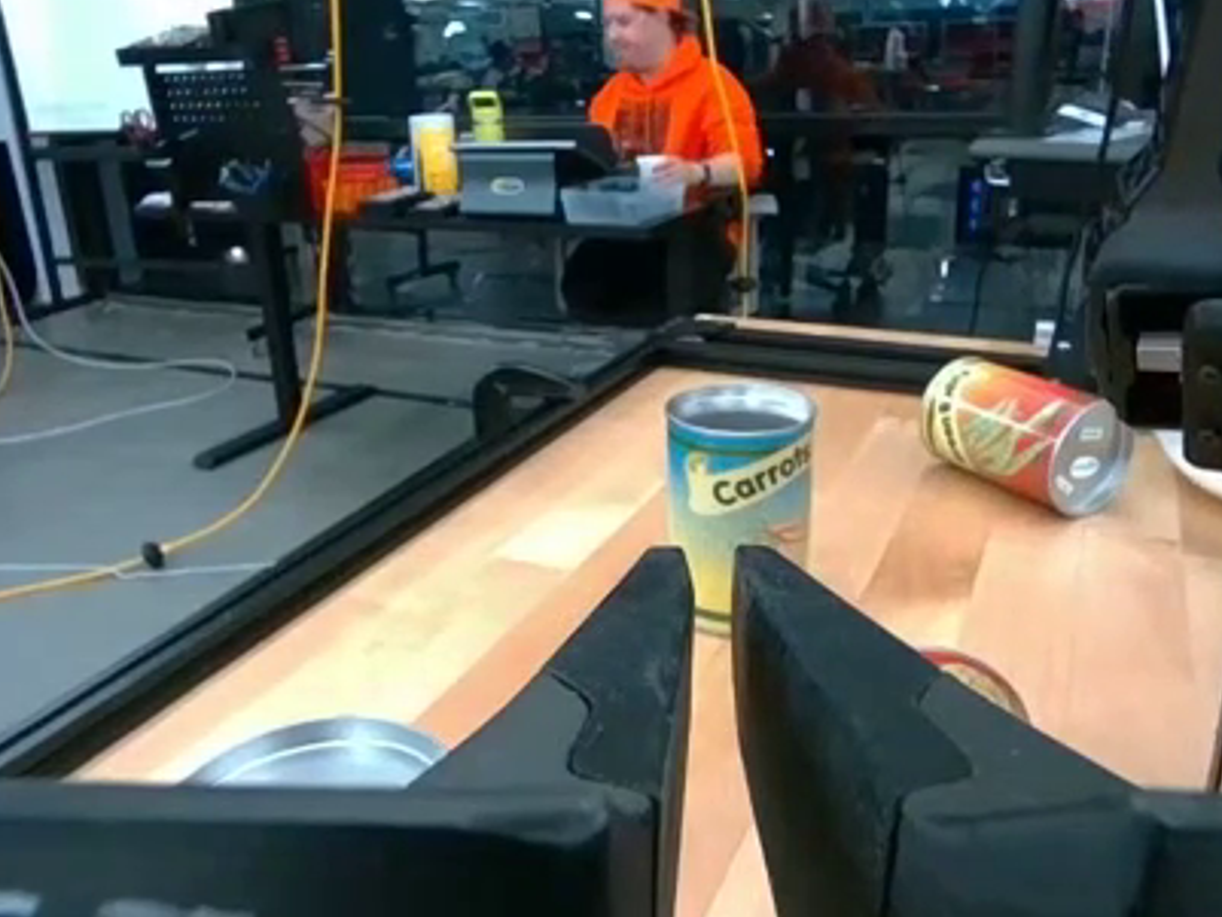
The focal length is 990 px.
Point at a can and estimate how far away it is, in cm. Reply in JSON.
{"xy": [1013, 428], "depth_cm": 55.8}
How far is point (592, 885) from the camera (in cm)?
3.6
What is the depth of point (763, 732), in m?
0.088
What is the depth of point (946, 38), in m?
3.304
